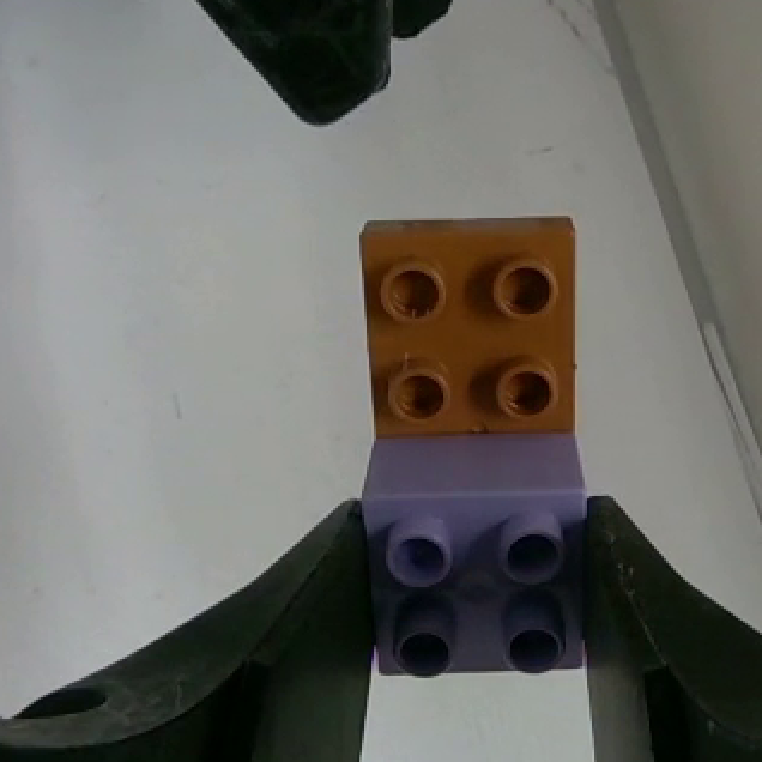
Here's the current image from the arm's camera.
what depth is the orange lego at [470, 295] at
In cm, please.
14.1 centimetres from the camera.
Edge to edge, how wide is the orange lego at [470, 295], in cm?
The orange lego at [470, 295]: about 3.1 centimetres.
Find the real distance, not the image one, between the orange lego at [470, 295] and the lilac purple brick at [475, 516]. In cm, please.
Close to 3.3 centimetres.
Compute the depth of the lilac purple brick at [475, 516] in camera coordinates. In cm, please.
Looks like 13.2 centimetres.
